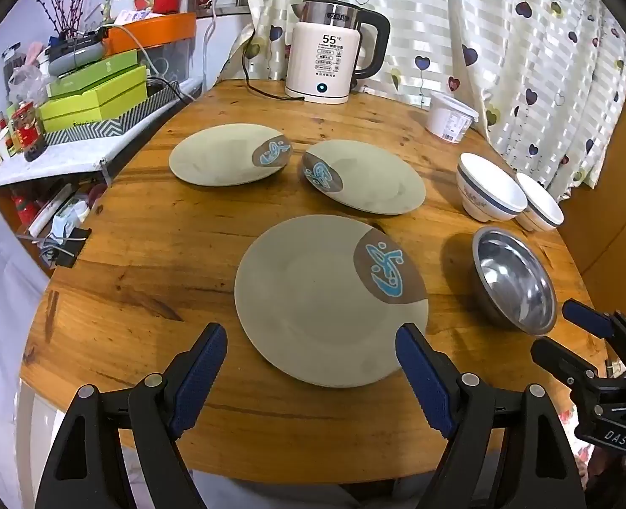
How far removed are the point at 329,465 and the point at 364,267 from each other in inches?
6.19

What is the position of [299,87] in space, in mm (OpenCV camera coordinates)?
(-26, -350, 463)

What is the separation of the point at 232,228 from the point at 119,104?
40.6 cm

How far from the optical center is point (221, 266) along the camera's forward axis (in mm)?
204

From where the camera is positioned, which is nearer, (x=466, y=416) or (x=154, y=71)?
(x=466, y=416)

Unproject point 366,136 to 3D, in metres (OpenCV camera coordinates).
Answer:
(0.090, -0.199, 0.398)

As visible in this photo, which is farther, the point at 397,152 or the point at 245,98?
the point at 245,98

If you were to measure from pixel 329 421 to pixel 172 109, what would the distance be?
654 mm

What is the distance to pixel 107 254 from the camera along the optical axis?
19.2 cm

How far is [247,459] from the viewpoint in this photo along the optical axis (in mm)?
119

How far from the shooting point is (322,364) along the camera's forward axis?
0.157 metres

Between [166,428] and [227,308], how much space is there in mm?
136

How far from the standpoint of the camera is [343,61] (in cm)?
41.5

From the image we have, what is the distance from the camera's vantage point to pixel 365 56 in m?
0.498

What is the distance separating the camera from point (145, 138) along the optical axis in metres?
0.410

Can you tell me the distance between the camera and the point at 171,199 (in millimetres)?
245

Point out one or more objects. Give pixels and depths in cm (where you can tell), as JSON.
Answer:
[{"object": "steel bowl", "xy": [515, 281], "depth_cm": 23.1}, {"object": "white electric kettle", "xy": [332, 51], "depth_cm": 39.2}, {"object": "round wooden table", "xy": [142, 270], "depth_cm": 18.9}, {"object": "white plastic tub", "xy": [449, 119], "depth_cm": 42.8}, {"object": "heart-patterned curtain", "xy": [521, 59]}]

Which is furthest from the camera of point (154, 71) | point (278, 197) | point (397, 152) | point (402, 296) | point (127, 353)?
point (154, 71)
